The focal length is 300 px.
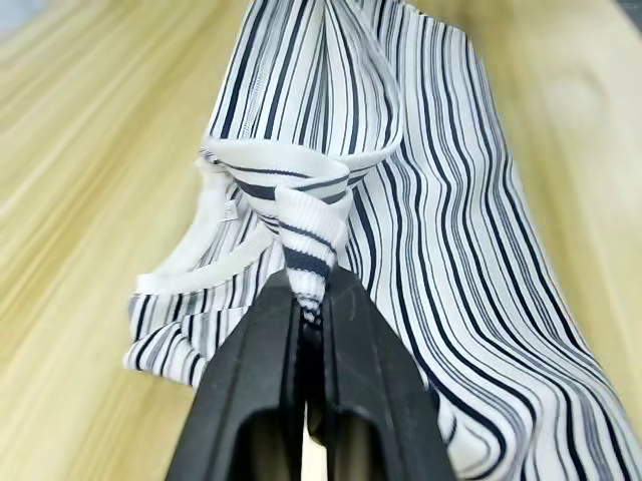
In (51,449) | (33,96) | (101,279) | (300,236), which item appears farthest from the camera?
(33,96)

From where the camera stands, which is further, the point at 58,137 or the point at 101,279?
the point at 58,137

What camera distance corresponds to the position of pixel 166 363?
0.612ft

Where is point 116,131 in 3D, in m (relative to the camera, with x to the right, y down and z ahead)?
(-0.245, -0.150, 0.360)

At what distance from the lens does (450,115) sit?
26.0 centimetres

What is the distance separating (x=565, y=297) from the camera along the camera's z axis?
0.173 m

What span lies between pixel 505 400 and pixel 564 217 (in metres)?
0.135

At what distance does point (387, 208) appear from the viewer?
20.8 centimetres

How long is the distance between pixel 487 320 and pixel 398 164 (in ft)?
0.420

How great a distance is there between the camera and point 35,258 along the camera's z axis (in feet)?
0.862

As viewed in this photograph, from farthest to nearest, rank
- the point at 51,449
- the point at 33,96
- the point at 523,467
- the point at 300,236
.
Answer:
the point at 33,96 > the point at 51,449 > the point at 523,467 > the point at 300,236

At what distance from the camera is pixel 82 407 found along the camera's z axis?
18.4 centimetres

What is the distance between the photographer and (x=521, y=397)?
13.8 centimetres

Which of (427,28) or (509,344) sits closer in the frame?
(509,344)

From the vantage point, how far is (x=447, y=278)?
0.174 m

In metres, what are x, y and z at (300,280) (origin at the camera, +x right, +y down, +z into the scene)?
(-0.006, 0.005, 0.072)

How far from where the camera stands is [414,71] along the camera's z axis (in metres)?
0.296

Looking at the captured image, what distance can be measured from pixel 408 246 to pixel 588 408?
113mm

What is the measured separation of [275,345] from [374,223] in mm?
155

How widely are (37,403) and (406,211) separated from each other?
10.57 inches

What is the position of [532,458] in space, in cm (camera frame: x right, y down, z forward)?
(8.6, 8.3, 12.5)

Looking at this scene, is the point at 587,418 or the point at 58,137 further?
the point at 58,137

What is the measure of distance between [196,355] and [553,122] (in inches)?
12.64
